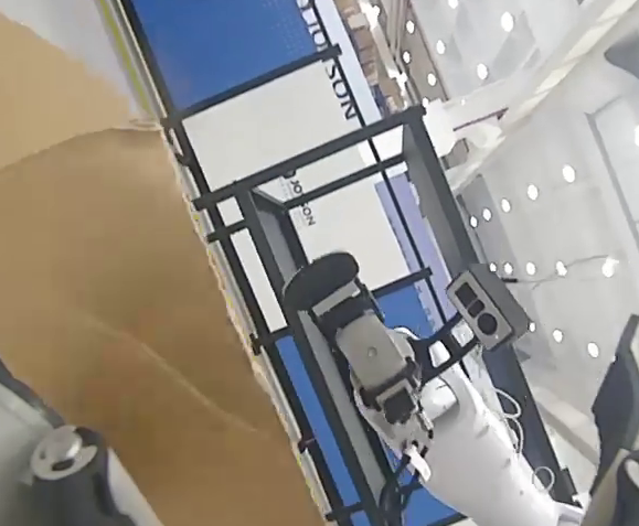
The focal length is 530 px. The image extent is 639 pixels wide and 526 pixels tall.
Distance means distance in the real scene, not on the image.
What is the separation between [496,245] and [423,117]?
212.79 inches

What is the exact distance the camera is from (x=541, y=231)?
572.5 cm

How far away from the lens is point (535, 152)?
5487 mm

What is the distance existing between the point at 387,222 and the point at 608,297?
3471 millimetres

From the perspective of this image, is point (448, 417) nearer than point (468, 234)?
Yes

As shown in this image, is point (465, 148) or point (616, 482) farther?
point (465, 148)

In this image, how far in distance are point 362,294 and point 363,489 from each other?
2.203 ft

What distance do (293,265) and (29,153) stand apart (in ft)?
3.17

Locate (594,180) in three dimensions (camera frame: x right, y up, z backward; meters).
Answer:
(2.690, 0.823, -4.986)

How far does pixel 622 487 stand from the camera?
0.07 meters

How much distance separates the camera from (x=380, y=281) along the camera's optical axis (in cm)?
308.9

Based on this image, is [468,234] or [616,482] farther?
[468,234]

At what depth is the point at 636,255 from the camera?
4804 millimetres

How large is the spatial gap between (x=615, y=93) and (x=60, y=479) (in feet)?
18.55

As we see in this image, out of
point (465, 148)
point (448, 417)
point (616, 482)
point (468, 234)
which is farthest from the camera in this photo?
point (465, 148)

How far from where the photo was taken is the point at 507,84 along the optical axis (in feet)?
16.45

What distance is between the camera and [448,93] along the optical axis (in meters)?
5.30

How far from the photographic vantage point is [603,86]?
15.716 feet

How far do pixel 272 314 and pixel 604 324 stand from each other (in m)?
3.93

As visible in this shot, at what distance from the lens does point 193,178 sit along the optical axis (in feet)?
10.55

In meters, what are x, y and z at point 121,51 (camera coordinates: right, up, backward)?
(-1.097, 1.179, -3.106)

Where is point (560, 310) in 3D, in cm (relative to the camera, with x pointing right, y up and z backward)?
(275.8, -53.6, -581.1)

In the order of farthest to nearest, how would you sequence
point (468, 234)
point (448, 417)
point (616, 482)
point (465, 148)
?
point (465, 148) > point (468, 234) > point (448, 417) > point (616, 482)
